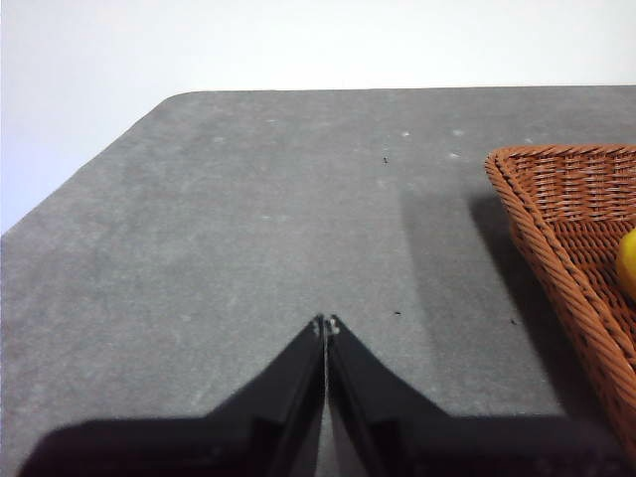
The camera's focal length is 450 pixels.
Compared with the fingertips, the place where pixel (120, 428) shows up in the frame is lower.
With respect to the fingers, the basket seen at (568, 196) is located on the right.
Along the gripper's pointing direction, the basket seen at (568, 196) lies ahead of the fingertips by 24 centimetres.
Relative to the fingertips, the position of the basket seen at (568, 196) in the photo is higher.
